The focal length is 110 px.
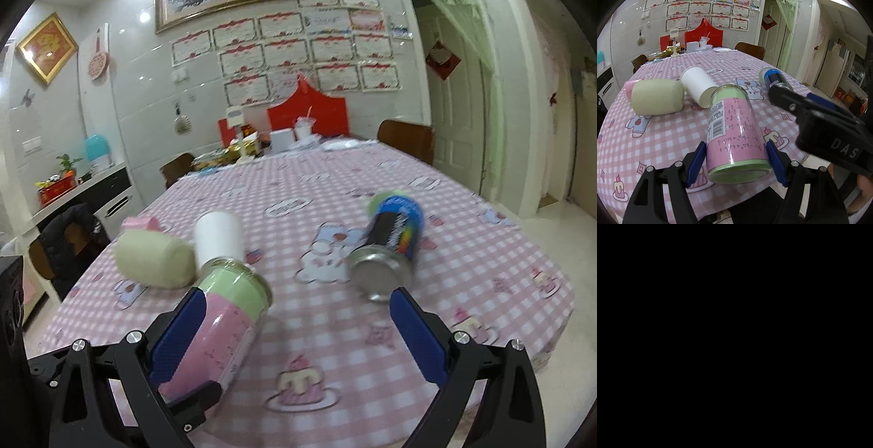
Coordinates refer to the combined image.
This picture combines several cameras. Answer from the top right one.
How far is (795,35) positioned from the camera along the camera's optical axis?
145.9 centimetres

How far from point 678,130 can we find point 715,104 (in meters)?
0.093

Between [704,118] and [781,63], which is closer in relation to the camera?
[704,118]

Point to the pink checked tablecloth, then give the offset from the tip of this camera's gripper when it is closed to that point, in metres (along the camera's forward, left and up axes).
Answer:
(665, 137), offset (0.023, 0.122, -0.005)

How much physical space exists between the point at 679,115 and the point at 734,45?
1454 mm

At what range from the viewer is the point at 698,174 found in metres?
0.122

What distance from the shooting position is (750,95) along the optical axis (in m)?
0.278

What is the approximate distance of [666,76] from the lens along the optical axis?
34.0 cm

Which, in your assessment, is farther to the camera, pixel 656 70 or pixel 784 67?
pixel 784 67

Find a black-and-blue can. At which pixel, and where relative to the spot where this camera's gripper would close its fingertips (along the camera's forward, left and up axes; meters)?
[776,82], offset (0.093, -0.093, 0.109)

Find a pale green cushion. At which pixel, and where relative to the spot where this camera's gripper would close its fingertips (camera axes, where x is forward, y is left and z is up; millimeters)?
(657, 98), offset (19, 139, 65)

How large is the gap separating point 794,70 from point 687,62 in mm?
2169

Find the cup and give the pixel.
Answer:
(735, 131)

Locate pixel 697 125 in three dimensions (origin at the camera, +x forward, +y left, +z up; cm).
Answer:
(18.4, 6.9, -1.9)

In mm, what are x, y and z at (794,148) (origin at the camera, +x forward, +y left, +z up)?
(167, -107, -62)

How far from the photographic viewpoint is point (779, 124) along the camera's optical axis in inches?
8.25

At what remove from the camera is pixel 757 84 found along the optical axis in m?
0.339

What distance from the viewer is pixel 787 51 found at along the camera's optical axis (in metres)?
1.711

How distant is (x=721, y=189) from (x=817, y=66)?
352.0cm

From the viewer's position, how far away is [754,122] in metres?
0.116
